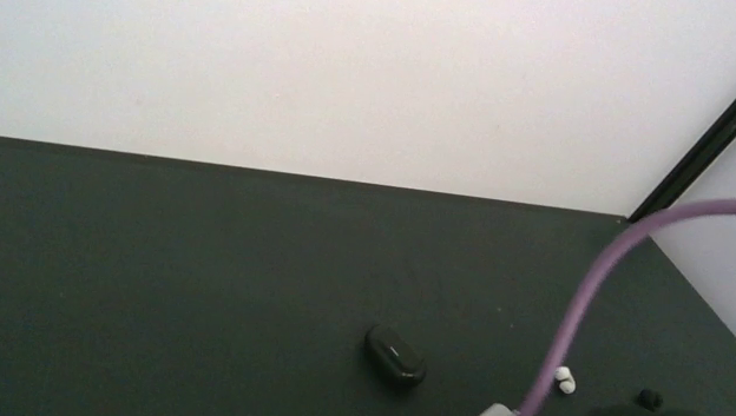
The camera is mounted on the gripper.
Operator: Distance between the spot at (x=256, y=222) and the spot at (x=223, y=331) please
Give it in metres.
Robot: 0.149m
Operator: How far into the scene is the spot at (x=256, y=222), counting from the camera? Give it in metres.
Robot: 0.557m
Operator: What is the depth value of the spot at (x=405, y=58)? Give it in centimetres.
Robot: 59.9cm
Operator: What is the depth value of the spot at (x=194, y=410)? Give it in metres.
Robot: 0.379m
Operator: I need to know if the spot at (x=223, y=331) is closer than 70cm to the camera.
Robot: yep
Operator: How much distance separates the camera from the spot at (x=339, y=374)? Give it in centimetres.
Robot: 44.7cm
